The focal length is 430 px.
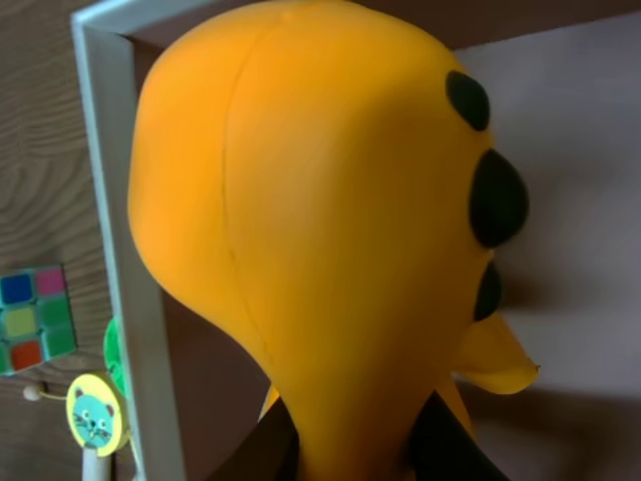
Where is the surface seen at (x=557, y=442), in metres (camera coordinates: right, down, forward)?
(0.089, 0.076, 0.154)

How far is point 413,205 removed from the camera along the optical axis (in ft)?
0.202

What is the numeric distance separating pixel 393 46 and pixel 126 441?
0.936 feet

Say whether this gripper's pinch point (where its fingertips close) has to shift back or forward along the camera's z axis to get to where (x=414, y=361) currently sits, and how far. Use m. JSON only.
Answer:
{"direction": "back", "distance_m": 0.027}

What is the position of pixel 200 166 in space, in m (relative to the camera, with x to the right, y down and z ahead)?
(-0.017, -0.011, 0.065)

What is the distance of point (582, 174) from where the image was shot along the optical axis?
139 millimetres

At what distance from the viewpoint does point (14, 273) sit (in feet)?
0.855

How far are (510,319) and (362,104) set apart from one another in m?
0.127

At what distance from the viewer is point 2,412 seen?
1.122ft

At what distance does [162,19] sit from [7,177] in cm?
25.4

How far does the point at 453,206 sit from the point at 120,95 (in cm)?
9.3

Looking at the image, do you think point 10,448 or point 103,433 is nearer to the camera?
point 103,433

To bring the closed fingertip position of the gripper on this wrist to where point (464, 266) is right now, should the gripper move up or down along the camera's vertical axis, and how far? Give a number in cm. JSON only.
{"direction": "up", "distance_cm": 3.0}

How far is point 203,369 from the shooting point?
0.130 metres

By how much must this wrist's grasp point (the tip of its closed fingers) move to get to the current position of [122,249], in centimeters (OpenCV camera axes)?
(-5.8, -3.2, 2.1)

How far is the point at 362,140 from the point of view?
5.9 cm

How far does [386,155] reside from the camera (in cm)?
6.0

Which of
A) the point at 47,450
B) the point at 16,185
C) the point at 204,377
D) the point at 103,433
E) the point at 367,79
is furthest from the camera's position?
the point at 47,450

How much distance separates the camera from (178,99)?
0.068 metres

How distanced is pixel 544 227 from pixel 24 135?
305 mm

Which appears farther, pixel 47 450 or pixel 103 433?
pixel 47 450

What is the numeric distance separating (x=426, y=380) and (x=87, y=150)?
0.832ft

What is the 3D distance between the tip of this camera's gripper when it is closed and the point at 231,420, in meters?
0.059

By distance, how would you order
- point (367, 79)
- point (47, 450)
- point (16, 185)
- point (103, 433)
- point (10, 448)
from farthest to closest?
1. point (10, 448)
2. point (47, 450)
3. point (16, 185)
4. point (103, 433)
5. point (367, 79)

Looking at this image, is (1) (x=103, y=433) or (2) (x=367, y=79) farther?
(1) (x=103, y=433)

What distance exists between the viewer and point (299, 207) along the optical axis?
0.060 m

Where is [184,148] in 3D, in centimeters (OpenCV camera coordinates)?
(-2.0, -1.4, 6.6)
